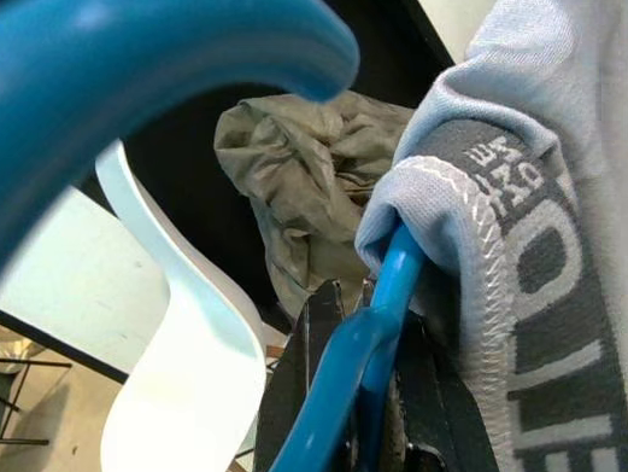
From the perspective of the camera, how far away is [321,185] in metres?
0.901

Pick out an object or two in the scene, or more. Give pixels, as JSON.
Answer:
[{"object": "blue hanger", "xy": [342, 401]}]

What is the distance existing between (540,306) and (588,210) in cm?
4.3

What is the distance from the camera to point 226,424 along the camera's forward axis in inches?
31.29

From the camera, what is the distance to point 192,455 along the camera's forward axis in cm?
81.0

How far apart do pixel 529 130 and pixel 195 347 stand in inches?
37.32

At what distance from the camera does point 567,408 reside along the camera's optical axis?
0.305 feet

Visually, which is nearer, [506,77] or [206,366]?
[506,77]

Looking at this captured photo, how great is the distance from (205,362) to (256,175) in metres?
0.389

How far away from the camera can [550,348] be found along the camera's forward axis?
0.090 m

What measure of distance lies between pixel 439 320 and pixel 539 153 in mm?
41

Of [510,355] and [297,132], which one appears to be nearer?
[510,355]

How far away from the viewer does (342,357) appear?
0.068m

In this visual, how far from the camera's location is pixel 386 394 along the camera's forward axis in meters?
0.073

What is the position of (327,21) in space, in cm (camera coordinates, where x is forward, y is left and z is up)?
(6.6, -0.2, 3.0)

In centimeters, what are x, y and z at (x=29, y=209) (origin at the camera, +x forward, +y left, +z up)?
(5.1, 3.0, 0.3)

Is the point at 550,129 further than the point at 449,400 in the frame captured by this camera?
Yes

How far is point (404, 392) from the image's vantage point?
0.233ft
